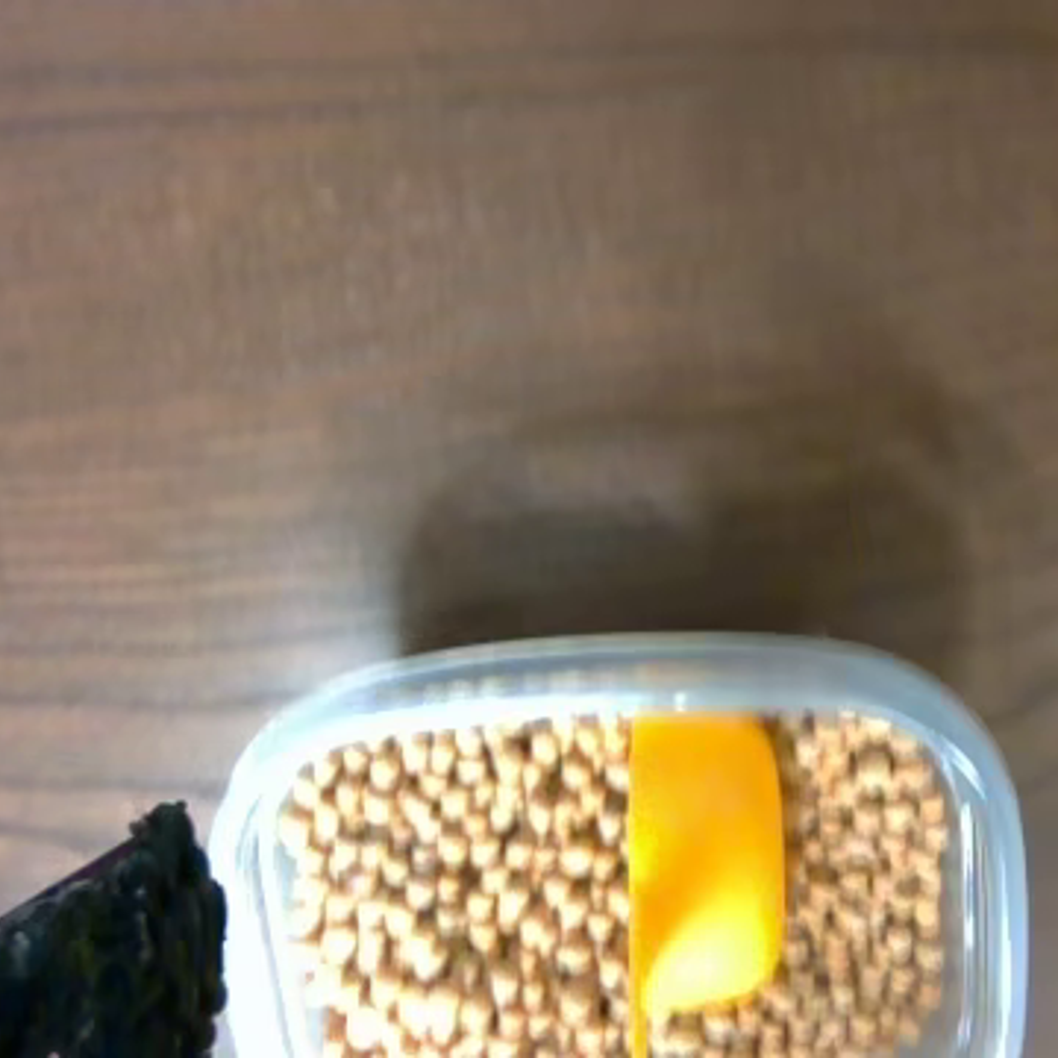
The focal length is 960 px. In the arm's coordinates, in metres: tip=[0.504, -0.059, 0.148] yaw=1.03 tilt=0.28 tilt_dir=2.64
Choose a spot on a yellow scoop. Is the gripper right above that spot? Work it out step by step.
Yellow scoop: pixel (706, 794)
Spot straight below the gripper: (657, 638)
Gap right in the image ≈ 0.010 m
Gap up in the image ≈ -0.032 m
Image right, in the arm's axes = (cos(yaw), sin(yaw)) = (cos(1.03), sin(1.03)) = (0.515, 0.857)
Image up, in the arm's axes = (-sin(yaw), cos(yaw)) = (-0.857, 0.515)
Move = gap right · image right + gap up · image up = 0.010 · (0.515, 0.857) + (-0.032) · (-0.857, 0.515) = (0.033, -0.008) m
Goal = tip + move = (0.504, -0.059) + (0.033, -0.008) = (0.537, -0.067) m
Distance to move = √(0.033² + (-0.008)²) = 0.034 m
Lined up (within 0.02 m)? 0.034 ≥ 0.02, so no
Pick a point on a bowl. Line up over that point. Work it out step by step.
Bowl: pixel (524, 680)
Spot straight below the gripper: (657, 638)
Gap right in the image ≈ -0.025 m
Gap up in the image ≈ -0.007 m
Image right, in the arm's axes = (cos(yaw), sin(yaw)) = (cos(1.03), sin(1.03)) = (0.515, 0.857)
Image up, in the arm's axes = (-sin(yaw), cos(yaw)) = (-0.857, 0.515)
Move = gap right · image right + gap up · image up = -0.025 · (0.515, 0.857) + (-0.007) · (-0.857, 0.515) = (-0.007, -0.025) m
Goal = tip + move = (0.504, -0.059) + (-0.007, -0.025) = (0.497, -0.084) m
Distance to move = √((-0.007)² + (-0.025)²) = 0.026 m
Lined up already (within 0.02 m)? 0.026 ≥ 0.02, so no
